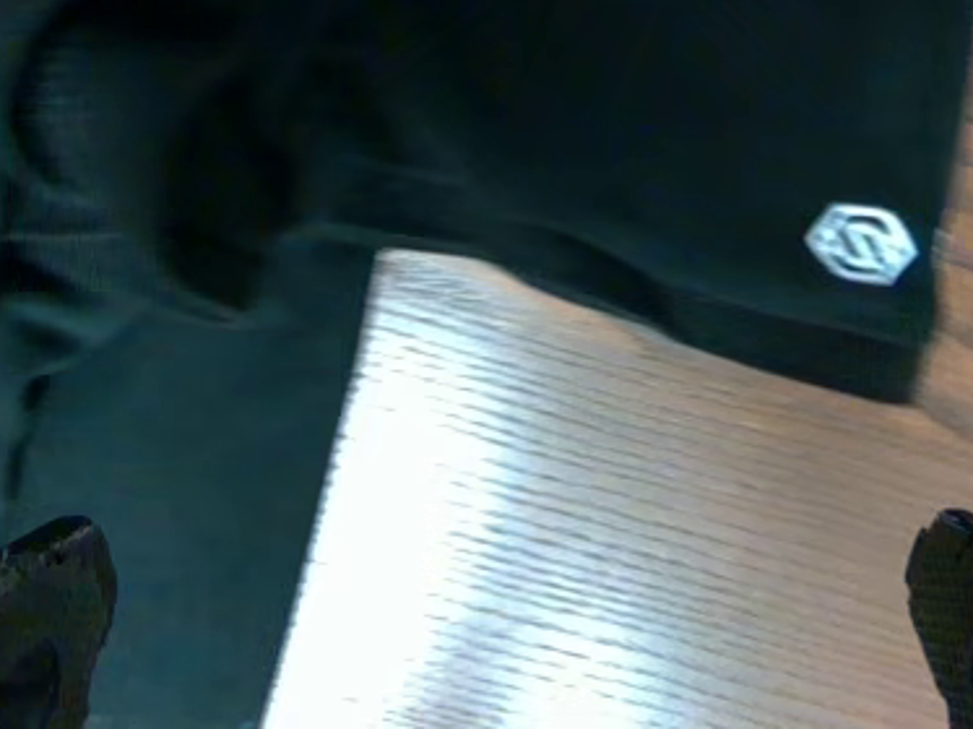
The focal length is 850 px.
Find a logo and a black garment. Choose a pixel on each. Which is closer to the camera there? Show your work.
Logo: at (862, 246), depth ≈ 18.0 cm
Black garment: at (157, 48), depth ≈ 12.4 cm
Compare the depths: 12.4 < 18.0
Closer to the camera: black garment
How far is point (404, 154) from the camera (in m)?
0.173
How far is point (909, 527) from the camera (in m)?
0.203
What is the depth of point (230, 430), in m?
0.194
